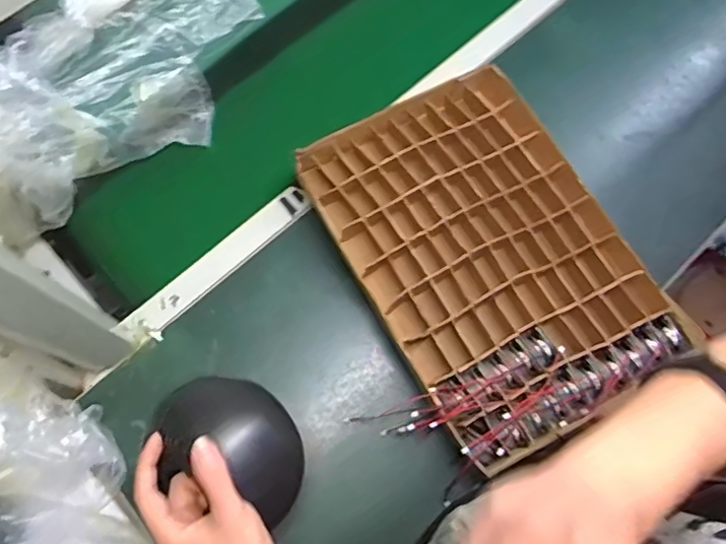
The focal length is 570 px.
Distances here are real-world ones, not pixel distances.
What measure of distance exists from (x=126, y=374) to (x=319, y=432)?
0.248 meters

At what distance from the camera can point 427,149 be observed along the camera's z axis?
0.763m

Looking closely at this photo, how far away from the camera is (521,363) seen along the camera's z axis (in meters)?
0.690

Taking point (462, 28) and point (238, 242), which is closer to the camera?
point (238, 242)

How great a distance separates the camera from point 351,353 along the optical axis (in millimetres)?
719

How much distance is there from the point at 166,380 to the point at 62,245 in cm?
40.9

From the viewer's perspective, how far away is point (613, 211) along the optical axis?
0.893 metres

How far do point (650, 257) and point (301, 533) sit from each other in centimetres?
63.6

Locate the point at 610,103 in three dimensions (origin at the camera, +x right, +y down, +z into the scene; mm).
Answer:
(357, -244, 853)

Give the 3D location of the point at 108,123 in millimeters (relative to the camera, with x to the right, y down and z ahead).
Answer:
(-365, -213, 799)

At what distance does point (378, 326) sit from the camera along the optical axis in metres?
0.722

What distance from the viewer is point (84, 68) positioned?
2.696 ft

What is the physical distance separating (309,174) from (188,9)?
36.2 centimetres

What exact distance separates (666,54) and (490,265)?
0.468 meters

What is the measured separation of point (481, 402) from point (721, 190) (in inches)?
17.98

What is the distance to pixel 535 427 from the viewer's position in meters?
0.665

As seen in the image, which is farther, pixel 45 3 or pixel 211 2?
pixel 211 2

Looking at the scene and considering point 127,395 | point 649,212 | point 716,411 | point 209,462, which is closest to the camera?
point 716,411

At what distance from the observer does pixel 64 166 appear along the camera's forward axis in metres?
0.790

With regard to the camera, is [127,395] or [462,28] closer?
[127,395]

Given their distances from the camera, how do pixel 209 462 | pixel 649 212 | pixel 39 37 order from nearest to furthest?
1. pixel 209 462
2. pixel 39 37
3. pixel 649 212

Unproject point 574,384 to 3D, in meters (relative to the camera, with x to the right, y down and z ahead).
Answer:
(0.246, 0.131, 0.687)

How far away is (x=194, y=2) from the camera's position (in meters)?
0.871
